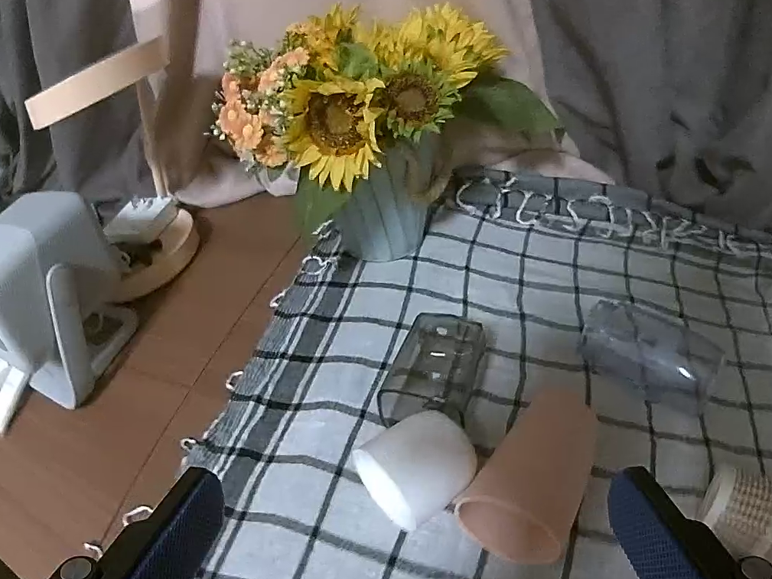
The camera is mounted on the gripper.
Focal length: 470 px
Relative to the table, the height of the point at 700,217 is 4 centimeters.
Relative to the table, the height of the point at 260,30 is 25 centimeters.
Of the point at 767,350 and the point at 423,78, the point at 767,350 is lower.
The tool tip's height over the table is 20 centimeters.
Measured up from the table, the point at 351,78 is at 23 centimeters.
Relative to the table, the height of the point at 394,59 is 23 centimeters.
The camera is 32 centimeters above the table.
